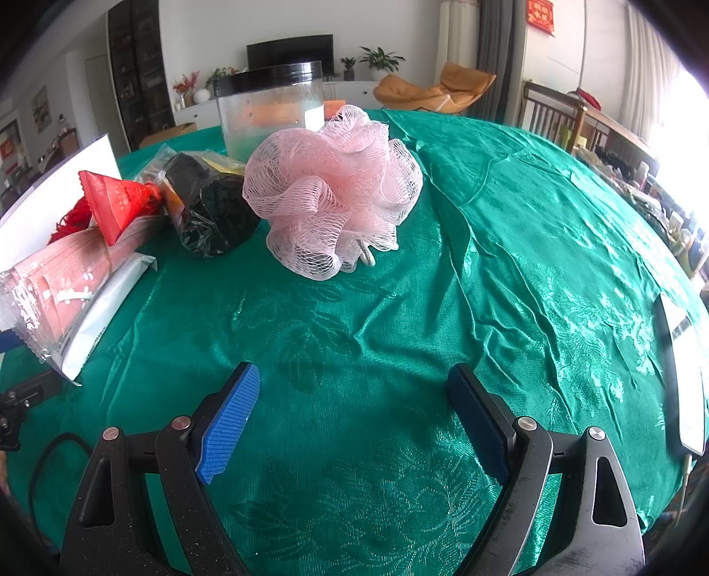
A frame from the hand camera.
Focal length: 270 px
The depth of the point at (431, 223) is 0.192m.
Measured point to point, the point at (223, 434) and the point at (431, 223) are 0.184m apart.
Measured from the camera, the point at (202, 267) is 0.166m away.
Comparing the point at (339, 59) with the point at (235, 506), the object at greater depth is the point at (339, 59).
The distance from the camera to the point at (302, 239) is 0.119m.
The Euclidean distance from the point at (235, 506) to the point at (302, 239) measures 0.119m.
